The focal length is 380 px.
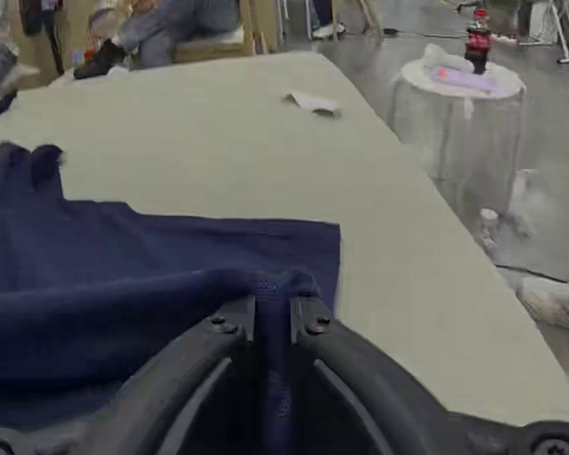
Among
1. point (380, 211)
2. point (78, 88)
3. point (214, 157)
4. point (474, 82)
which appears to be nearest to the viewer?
point (380, 211)

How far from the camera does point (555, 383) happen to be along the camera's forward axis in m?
0.254

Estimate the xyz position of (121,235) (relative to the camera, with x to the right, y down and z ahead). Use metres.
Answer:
(-0.182, 0.015, 0.412)

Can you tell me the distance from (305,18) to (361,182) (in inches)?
121.34

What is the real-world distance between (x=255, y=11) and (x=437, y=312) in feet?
4.667

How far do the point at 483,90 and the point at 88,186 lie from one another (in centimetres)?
81.3

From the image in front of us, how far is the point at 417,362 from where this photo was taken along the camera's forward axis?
29.4cm

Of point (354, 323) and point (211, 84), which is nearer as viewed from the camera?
point (354, 323)

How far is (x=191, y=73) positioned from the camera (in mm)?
939

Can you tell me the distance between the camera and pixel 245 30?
137.9 centimetres

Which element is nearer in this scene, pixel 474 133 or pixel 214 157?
pixel 214 157

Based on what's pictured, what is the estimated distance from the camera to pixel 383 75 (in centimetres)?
220.7

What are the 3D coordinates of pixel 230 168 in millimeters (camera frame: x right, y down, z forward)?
(-77, -83, 542)

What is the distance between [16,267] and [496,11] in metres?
4.360

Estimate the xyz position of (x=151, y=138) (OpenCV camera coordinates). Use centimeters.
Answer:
(-23.6, -15.2, 63.9)

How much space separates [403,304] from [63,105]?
0.903 meters

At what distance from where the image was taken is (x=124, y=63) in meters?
1.273

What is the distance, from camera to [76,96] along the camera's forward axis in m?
0.882

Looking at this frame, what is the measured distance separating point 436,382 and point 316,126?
0.468 metres

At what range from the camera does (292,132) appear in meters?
0.620

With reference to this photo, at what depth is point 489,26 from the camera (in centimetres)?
328.8

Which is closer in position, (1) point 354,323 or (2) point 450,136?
(1) point 354,323

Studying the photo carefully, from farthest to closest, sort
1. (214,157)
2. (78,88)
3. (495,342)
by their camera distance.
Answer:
(78,88)
(214,157)
(495,342)
